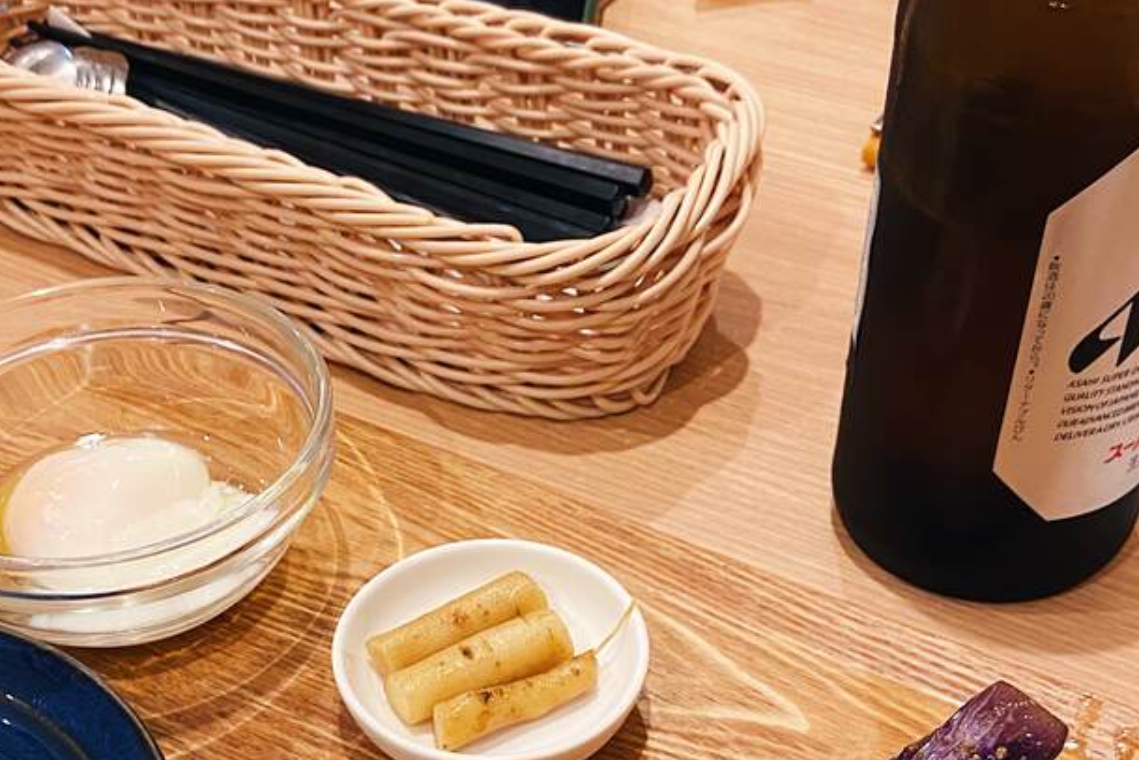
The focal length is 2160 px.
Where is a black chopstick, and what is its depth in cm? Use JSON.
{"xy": [395, 128], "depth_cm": 61.3}
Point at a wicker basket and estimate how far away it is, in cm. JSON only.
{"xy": [292, 206], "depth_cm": 56.9}
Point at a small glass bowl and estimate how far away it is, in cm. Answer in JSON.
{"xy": [85, 395], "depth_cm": 58.3}
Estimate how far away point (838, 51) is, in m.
0.725
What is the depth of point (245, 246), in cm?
59.6
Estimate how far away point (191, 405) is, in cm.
57.9
